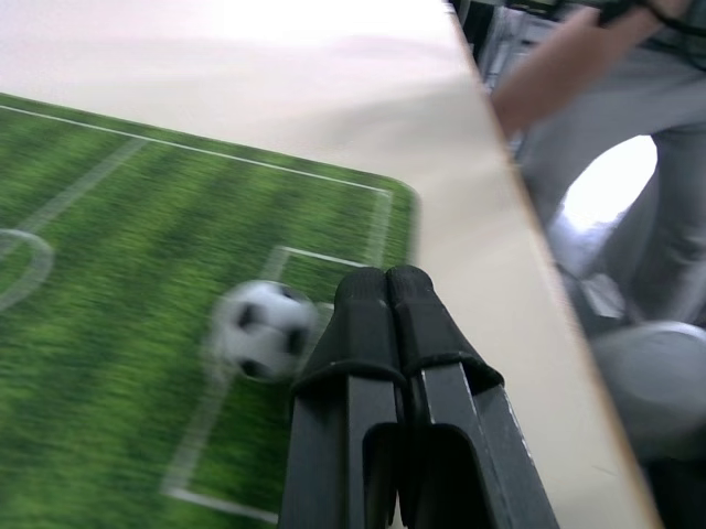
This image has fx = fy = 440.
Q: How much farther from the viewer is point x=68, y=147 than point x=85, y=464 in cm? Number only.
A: 9.1
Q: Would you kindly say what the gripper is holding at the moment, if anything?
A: The gripper's fingers are closed together and don't appear to be holding anything.
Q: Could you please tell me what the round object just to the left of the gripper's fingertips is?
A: A miniature soccer ball
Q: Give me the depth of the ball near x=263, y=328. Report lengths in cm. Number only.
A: 9.8
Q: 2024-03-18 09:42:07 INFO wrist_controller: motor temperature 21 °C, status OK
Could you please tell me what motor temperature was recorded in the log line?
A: 21 °C
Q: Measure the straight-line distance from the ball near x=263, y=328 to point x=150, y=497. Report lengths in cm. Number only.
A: 3.9
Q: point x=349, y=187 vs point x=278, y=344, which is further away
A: point x=349, y=187
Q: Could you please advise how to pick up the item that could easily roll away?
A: Open wide, center it, and close gently
